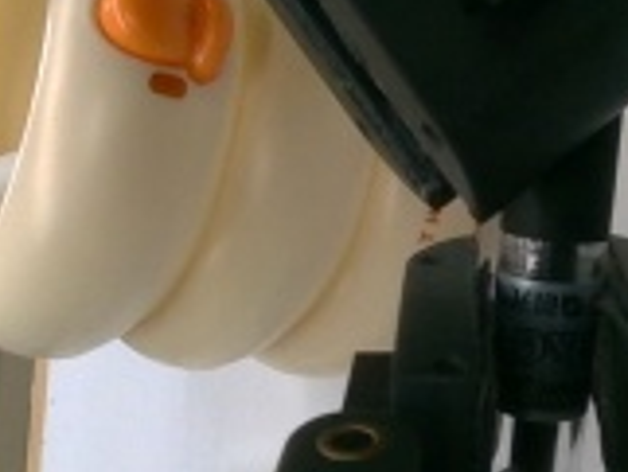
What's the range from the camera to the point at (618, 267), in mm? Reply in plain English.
In camera coordinates, the point at (618, 267) has a depth of 91 millimeters.
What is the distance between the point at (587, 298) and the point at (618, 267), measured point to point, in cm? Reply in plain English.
A straight line from the point at (587, 298) to the point at (618, 267) would be 1.1 centimeters long.
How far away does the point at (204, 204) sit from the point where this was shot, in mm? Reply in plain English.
The camera is separated from the point at (204, 204) by 157 millimeters.
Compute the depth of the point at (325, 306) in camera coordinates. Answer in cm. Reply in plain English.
From the viewpoint of this photo, the point at (325, 306) is 18.5 centimeters away.
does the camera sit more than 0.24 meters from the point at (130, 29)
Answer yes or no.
no
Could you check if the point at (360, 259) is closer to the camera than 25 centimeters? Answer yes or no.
yes
